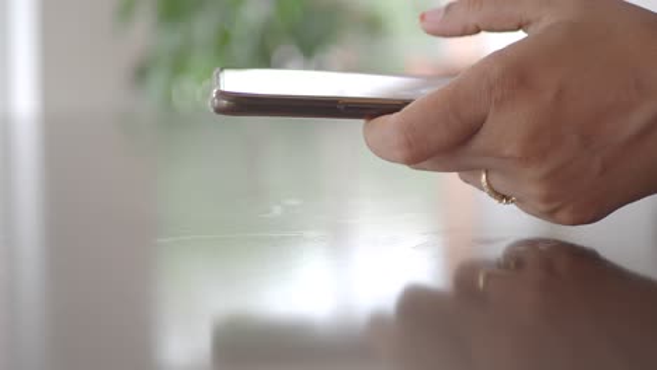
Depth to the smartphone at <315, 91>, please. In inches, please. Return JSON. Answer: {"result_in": 25.7}
